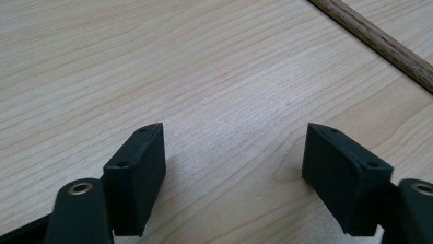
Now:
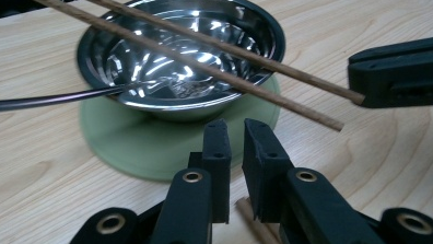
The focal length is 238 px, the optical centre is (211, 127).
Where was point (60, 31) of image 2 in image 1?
out of view
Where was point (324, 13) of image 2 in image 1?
out of view
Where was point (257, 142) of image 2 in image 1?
on the gripper
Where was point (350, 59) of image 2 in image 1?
moved
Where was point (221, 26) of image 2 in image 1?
out of view
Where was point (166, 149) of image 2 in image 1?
out of view
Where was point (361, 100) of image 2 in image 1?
moved
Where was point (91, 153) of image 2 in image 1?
out of view
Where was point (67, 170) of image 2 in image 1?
out of view
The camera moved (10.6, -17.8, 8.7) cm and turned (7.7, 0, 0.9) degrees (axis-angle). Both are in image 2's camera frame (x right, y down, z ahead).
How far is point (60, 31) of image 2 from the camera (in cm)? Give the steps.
Match in image 1: out of view, so can't triangulate
Depth by eye ≈ 26.3 cm
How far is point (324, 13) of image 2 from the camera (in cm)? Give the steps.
Match in image 1: out of view, so can't triangulate
Depth by eye ≈ 27.9 cm
